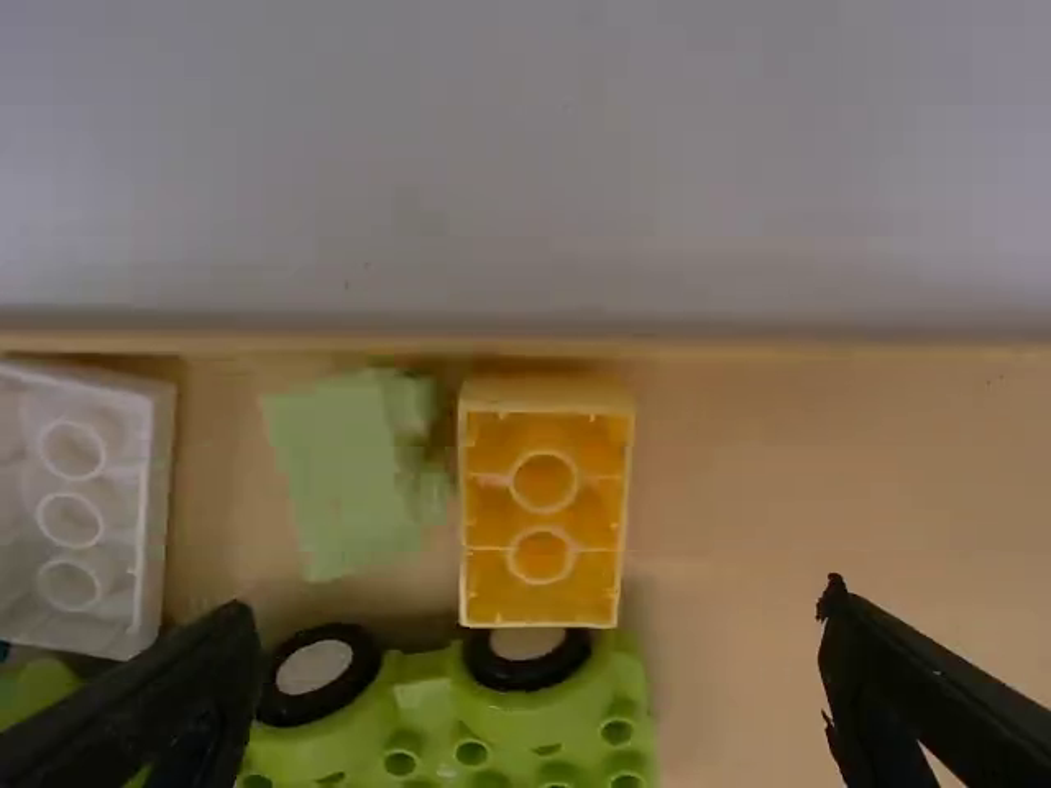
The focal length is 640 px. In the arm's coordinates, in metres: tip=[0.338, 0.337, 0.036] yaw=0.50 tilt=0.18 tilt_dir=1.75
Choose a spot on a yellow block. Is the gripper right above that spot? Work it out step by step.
Yellow block: pixel (542, 501)
Spot straight below the gripper: (532, 528)
Gap right in the image ≈ 0.002 m
Gap up in the image ≈ 0.005 m
Image right, in the arm's axes = (cos(yaw), sin(yaw)) = (cos(0.50), sin(0.50)) = (0.878, 0.479)
Image up, in the arm's axes = (-sin(yaw), cos(yaw)) = (-0.479, 0.878)
Move = gap right · image right + gap up · image up = 0.002 · (0.878, 0.479) + 0.005 · (-0.479, 0.878) = (-0.001, 0.005) m
Goal = tip + move = (0.338, 0.337) + (-0.001, 0.005) = (0.337, 0.342) m
Length of the move = √((-0.001)² + 0.005²) = 0.005 m
Lined up (within 0.02 m)? 0.005 < 0.02, so yes
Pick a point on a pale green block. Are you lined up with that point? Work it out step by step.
Pale green block: pixel (347, 468)
Spot straight below the gripper: (532, 528)
Gap right in the image ≈ -0.038 m
Gap up in the image ≈ 0.010 m
Image right, in the arm's axes = (cos(yaw), sin(yaw)) = (cos(0.50), sin(0.50)) = (0.878, 0.479)
Image up, in the arm's axes = (-sin(yaw), cos(yaw)) = (-0.479, 0.878)
Move = gap right · image right + gap up · image up = -0.038 · (0.878, 0.479) + 0.010 · (-0.479, 0.878) = (-0.038, -0.009) m
Goal = tip + move = (0.338, 0.337) + (-0.038, -0.009) = (0.300, 0.328) m
Length of the move = √((-0.038)² + (-0.009)²) = 0.039 m
Lined up (within 0.02 m)? 0.039 ≥ 0.02, so no
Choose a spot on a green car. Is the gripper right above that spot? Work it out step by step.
Green car: pixel (478, 729)
Spot straight below the gripper: (532, 528)
Gap right in the image ≈ -0.012 m
Gap up in the image ≈ -0.048 m
Image right, in the arm's axes = (cos(yaw), sin(yaw)) = (cos(0.50), sin(0.50)) = (0.878, 0.479)
Image up, in the arm's axes = (-sin(yaw), cos(yaw)) = (-0.479, 0.878)
Move = gap right · image right + gap up · image up = -0.012 · (0.878, 0.479) + (-0.048) · (-0.479, 0.878) = (0.012, -0.048) m
Goal = tip + move = (0.338, 0.337) + (0.012, -0.048) = (0.350, 0.289) m
Length of the move = √(0.012² + (-0.048)²) = 0.049 m
Lined up (within 0.02 m)? 0.049 ≥ 0.02, so no
